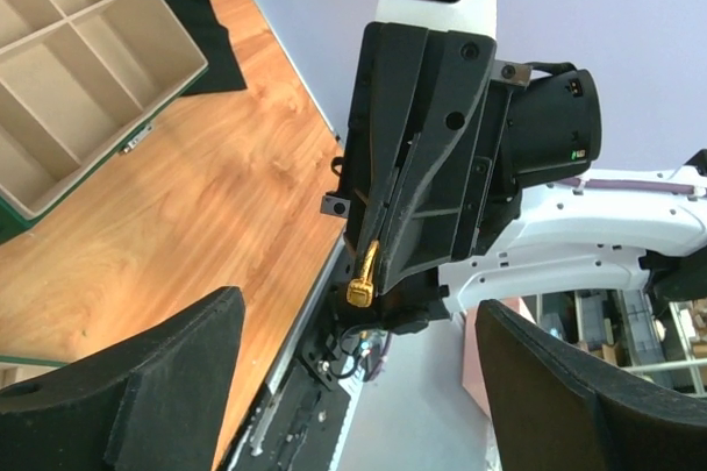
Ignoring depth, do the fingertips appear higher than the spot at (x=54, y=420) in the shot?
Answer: Yes.
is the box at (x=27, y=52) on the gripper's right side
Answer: no
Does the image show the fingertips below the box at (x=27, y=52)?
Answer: Yes.
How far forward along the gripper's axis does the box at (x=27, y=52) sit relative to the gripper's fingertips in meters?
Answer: 0.247 meters or so.
